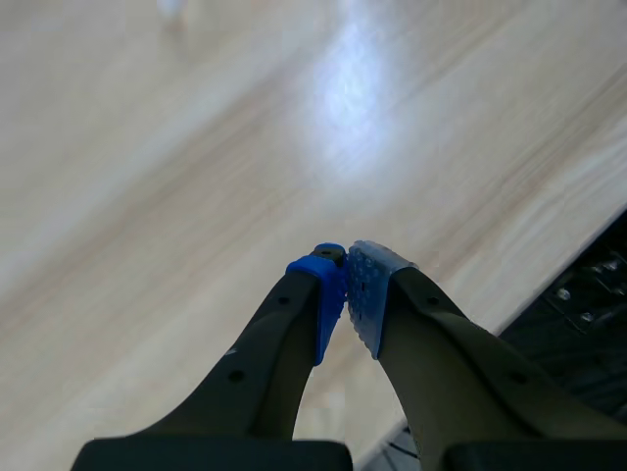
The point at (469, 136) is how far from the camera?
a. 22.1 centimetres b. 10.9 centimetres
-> a. 22.1 centimetres
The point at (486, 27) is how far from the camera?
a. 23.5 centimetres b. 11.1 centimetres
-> a. 23.5 centimetres
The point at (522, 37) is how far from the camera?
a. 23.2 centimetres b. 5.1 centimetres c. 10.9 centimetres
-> a. 23.2 centimetres
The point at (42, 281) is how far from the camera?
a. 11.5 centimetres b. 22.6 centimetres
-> b. 22.6 centimetres
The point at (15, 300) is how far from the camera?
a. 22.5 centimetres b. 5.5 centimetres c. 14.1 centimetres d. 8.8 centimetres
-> a. 22.5 centimetres
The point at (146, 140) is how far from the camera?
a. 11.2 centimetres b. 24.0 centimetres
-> b. 24.0 centimetres
